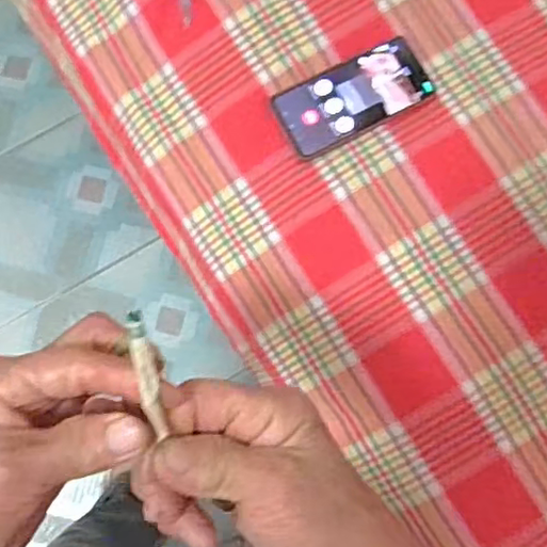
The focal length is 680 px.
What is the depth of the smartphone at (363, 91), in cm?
69.9
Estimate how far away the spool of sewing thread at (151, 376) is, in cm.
28.0
